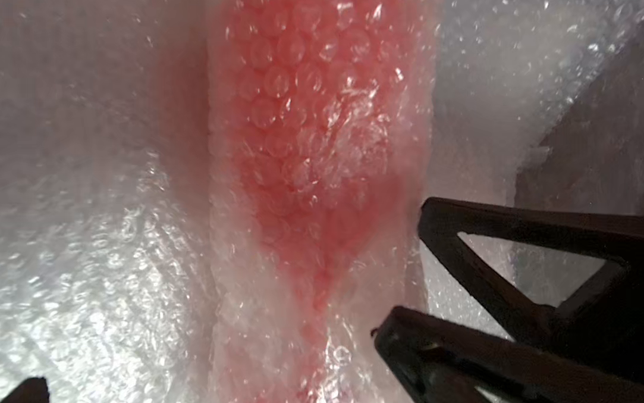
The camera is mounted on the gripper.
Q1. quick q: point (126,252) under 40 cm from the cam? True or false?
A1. true

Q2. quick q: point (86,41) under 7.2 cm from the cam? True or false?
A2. false

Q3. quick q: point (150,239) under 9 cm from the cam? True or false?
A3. false

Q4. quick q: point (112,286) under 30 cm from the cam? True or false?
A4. true

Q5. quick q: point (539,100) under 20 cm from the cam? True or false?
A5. false

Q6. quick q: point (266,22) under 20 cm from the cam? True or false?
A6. true

